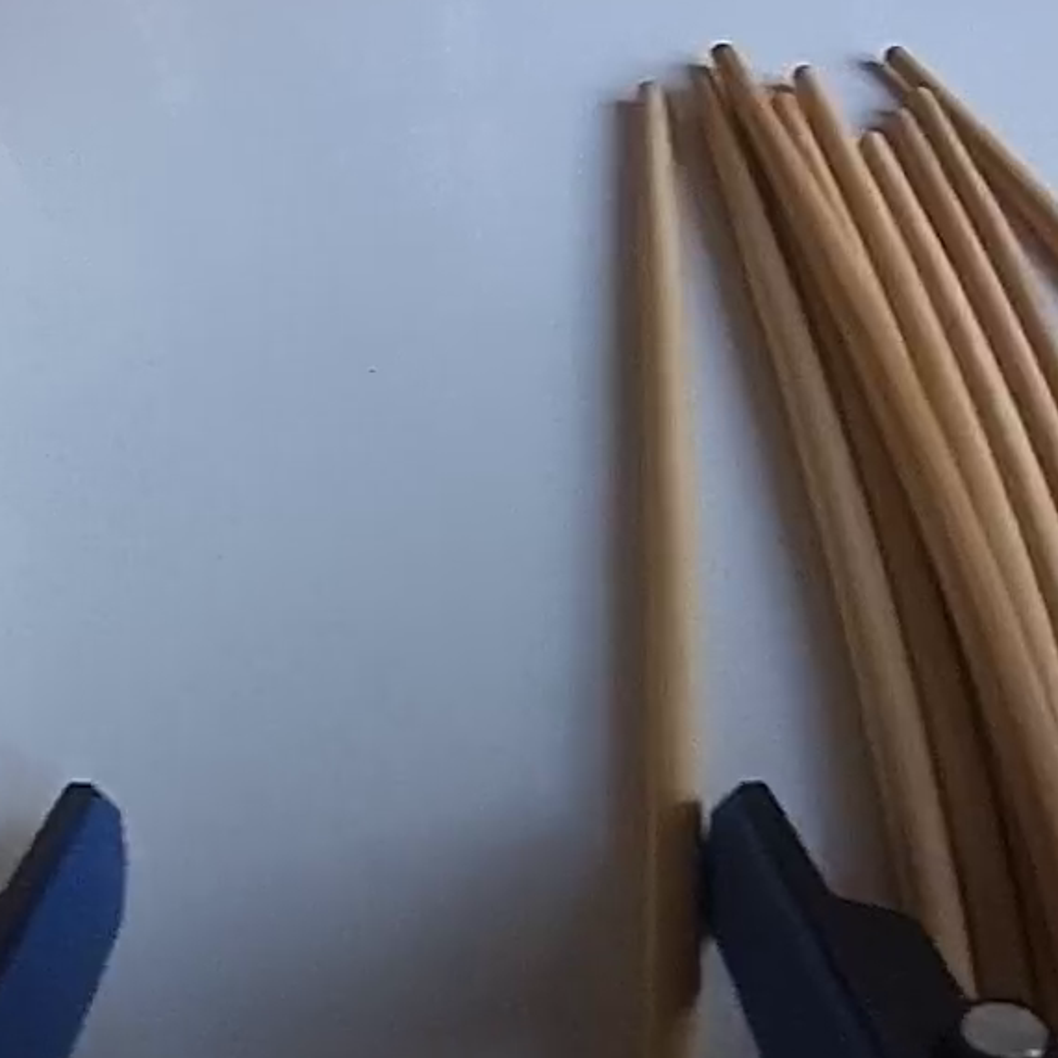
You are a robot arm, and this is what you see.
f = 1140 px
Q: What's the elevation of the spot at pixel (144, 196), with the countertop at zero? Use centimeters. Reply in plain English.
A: The spot at pixel (144, 196) is 0.0 cm above the countertop.
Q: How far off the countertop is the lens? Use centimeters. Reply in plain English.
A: The camera is 13.1 cm above the countertop.
